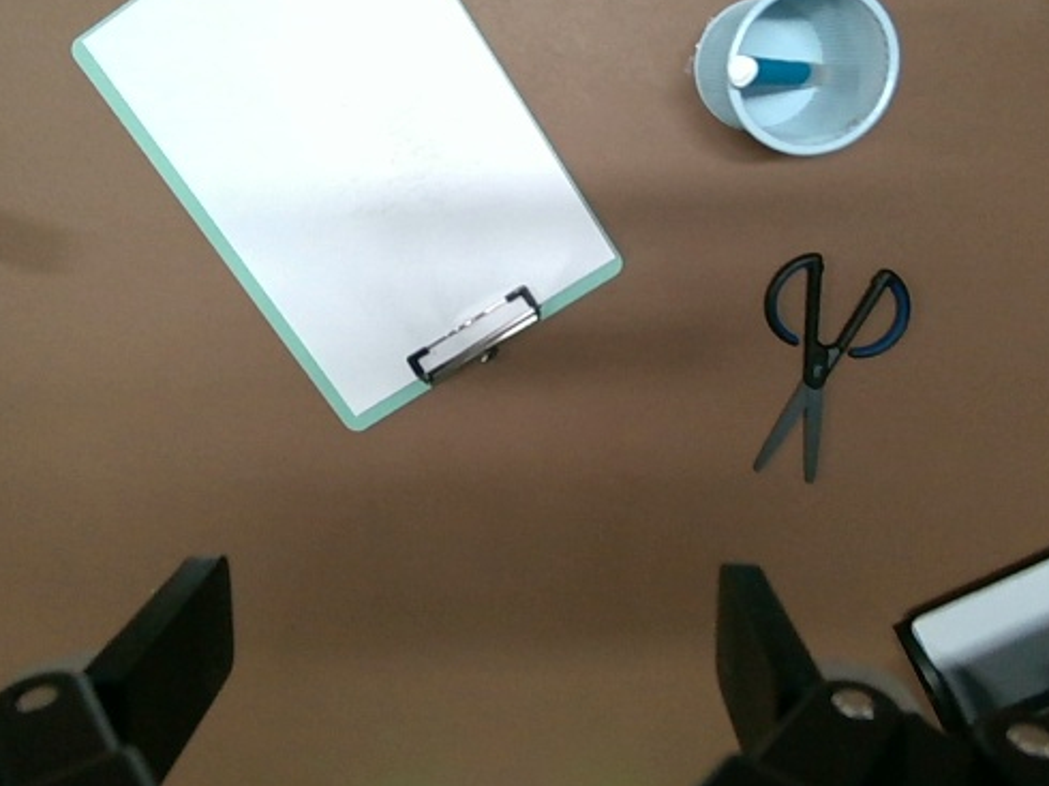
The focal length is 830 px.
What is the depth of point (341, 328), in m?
0.56
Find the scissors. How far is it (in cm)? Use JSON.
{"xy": [818, 354], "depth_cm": 56.2}
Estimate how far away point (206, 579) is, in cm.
13.9
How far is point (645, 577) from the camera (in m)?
0.60
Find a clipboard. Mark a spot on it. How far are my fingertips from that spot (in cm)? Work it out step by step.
Where the fingertips would meet: pixel (481, 583), depth ≈ 16.4 cm
Clipboard: pixel (309, 84), depth ≈ 52.0 cm
Ahead = object depth − fingertip depth = 52.0 − 16.4 = 35.6 cm
Right of the fingertips ≈ -13.2 cm
Down from the fingertips ≈ -18.4 cm
Total distance = √(ahead² + right² + down²) = √(35.6² + (-13.2)² + (-18.4)²) = 42.2 cm
